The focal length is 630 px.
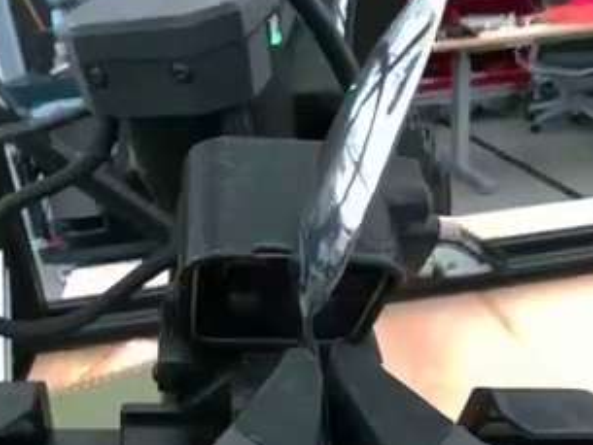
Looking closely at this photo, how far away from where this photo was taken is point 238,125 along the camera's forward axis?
196mm

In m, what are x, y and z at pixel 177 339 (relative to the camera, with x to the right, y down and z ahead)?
(-0.032, 0.032, 0.167)

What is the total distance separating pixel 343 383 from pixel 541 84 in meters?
4.148

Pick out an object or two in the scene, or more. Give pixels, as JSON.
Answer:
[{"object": "silver bowl", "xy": [378, 90]}]

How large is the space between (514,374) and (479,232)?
0.249 metres

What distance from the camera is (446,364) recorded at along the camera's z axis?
484 mm

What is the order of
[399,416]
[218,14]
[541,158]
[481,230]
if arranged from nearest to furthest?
[399,416], [218,14], [481,230], [541,158]

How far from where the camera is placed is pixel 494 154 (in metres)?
3.490

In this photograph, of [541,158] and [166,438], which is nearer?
[166,438]

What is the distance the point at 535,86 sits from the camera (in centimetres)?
389.9

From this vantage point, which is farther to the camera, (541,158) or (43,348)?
(541,158)

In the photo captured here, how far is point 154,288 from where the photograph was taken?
1.987ft

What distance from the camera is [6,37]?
340.8 centimetres

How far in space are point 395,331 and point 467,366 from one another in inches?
2.78

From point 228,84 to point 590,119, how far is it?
4054 millimetres

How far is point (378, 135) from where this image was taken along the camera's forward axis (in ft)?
0.330

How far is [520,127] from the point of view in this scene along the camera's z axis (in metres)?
3.931

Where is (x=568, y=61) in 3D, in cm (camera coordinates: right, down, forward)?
(146.7, -86.8, 357.1)
